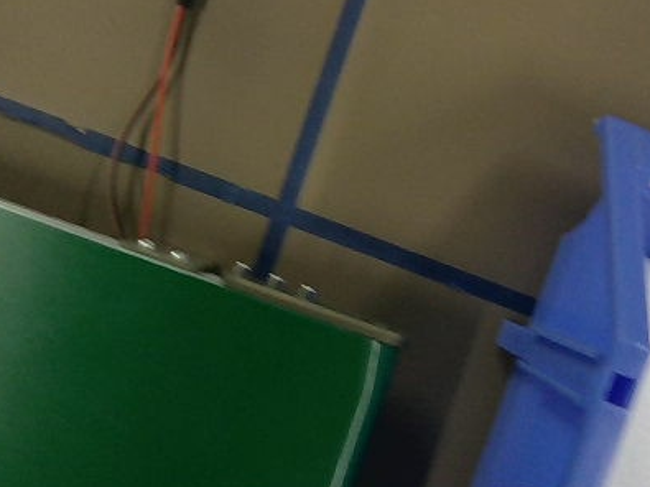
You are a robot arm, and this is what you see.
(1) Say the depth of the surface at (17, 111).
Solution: 0.383 m
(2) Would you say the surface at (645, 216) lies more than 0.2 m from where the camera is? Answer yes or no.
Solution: yes
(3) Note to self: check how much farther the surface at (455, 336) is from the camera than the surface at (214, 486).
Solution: 0.071 m
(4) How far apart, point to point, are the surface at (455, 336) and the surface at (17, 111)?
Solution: 0.247 m
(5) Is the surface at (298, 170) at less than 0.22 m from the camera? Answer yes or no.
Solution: no
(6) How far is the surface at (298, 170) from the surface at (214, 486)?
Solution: 0.158 m
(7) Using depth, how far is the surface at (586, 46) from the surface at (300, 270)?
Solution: 0.184 m
